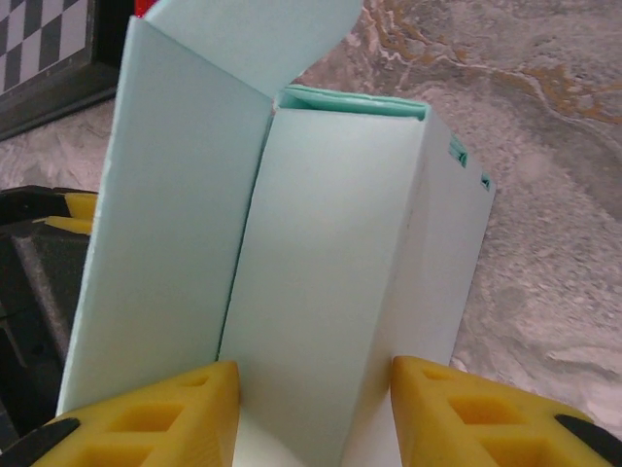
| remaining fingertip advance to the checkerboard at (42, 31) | 11.9 in. |
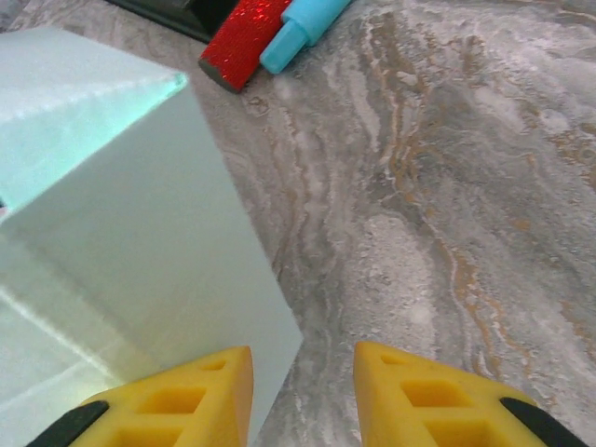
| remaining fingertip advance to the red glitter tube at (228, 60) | 9.1 in. |
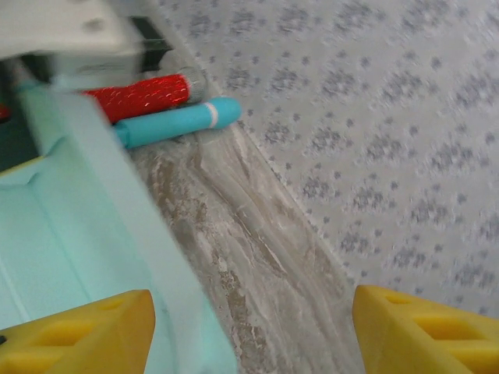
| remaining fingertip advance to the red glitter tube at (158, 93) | 12.4 in. |
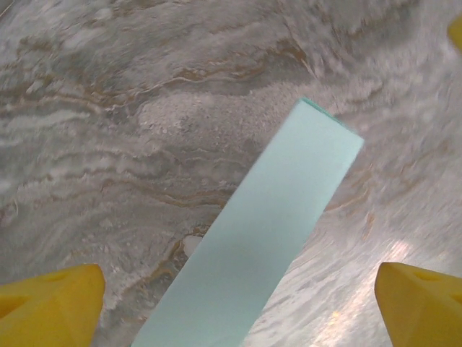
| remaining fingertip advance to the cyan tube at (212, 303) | 0.8 in. |
